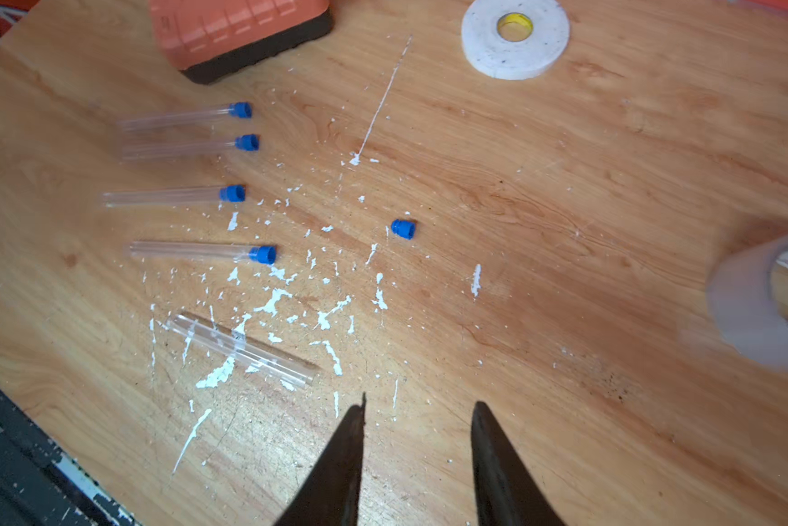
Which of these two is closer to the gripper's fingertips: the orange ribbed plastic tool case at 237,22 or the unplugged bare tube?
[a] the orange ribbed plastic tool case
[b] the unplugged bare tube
[b]
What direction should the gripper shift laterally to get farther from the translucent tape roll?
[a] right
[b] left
[b]
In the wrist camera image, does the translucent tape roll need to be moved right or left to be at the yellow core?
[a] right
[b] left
[b]
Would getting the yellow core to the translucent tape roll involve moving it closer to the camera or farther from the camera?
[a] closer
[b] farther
[a]
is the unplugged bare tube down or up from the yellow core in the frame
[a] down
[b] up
[a]
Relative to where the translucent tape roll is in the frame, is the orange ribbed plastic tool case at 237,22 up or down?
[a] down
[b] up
[b]
